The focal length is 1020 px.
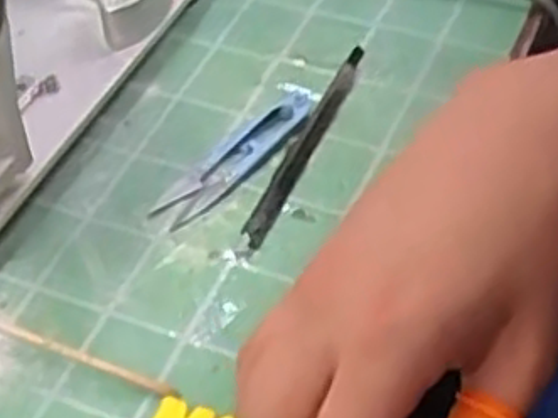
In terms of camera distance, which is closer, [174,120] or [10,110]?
[10,110]

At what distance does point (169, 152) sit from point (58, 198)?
0.203 ft

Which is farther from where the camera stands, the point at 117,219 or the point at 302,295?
the point at 117,219

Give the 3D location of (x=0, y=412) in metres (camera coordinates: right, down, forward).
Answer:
(-0.116, 0.084, 0.413)

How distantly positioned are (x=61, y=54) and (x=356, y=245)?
0.897 ft

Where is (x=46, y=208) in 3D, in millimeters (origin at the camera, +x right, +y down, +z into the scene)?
(-114, -1, 493)

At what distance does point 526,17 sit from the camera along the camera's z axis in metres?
0.588

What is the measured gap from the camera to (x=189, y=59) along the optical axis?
57.1cm

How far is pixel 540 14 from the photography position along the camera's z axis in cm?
59.4

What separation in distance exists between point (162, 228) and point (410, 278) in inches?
8.10

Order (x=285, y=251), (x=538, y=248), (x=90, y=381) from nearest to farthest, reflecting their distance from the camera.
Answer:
1. (x=538, y=248)
2. (x=90, y=381)
3. (x=285, y=251)

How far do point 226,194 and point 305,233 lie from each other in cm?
4.4

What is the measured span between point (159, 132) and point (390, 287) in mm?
259

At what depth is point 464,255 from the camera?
0.985ft

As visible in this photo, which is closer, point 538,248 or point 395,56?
point 538,248

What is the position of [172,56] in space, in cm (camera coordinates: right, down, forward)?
(-5.9, -8.5, 57.1)

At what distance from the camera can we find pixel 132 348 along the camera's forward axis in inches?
17.09

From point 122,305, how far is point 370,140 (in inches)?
6.23

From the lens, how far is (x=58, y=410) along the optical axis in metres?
0.411

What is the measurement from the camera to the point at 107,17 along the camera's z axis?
53.9 cm

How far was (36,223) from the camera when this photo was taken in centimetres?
48.5

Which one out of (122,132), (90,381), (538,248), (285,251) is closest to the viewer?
(538,248)

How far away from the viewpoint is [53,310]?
450mm
